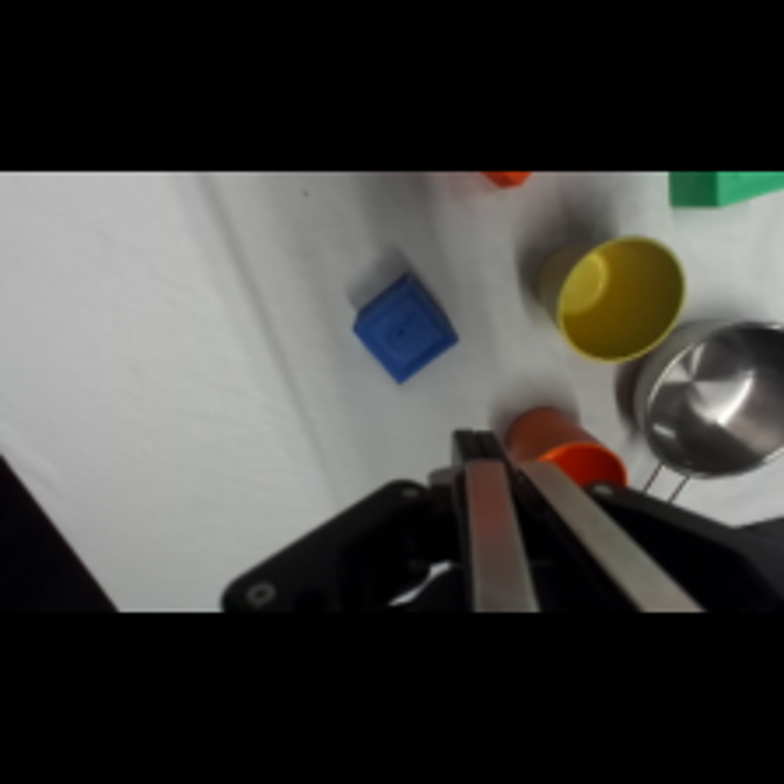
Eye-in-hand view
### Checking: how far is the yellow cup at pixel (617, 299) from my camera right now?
It's about 326 millimetres away.

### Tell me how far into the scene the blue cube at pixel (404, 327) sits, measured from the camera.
Close to 306 millimetres.

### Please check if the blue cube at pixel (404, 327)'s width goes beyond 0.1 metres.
no

